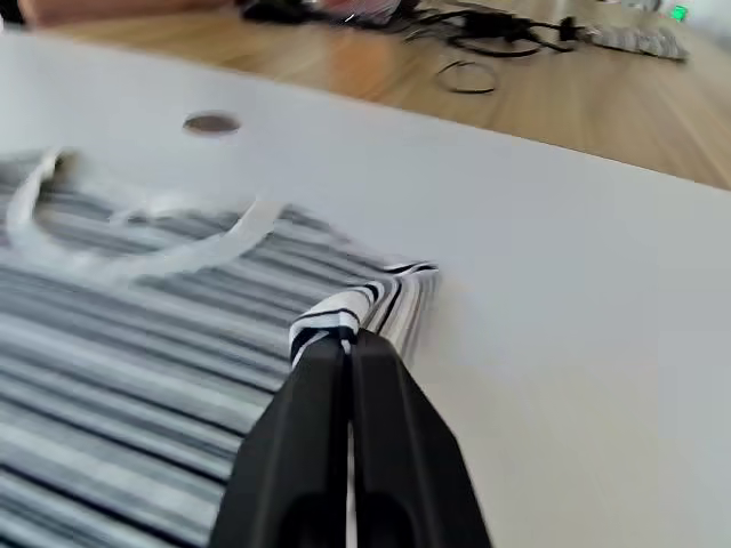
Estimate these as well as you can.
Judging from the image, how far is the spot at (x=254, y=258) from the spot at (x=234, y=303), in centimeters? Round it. ~3 cm
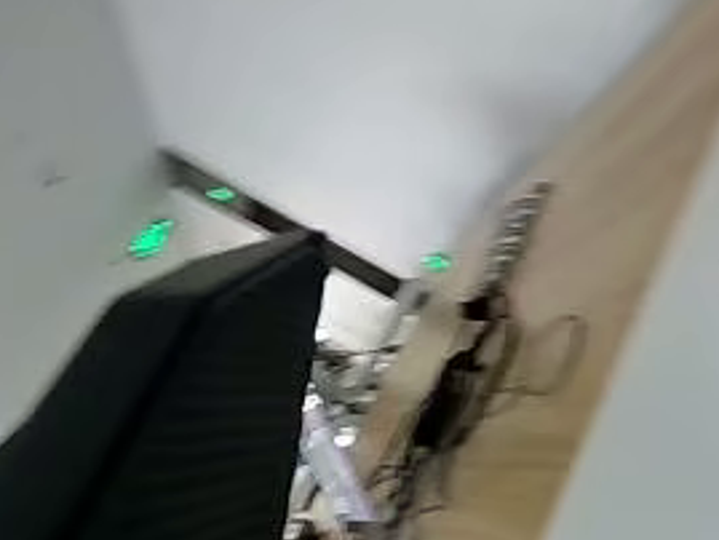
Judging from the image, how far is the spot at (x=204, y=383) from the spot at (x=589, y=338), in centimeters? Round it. ~65 cm
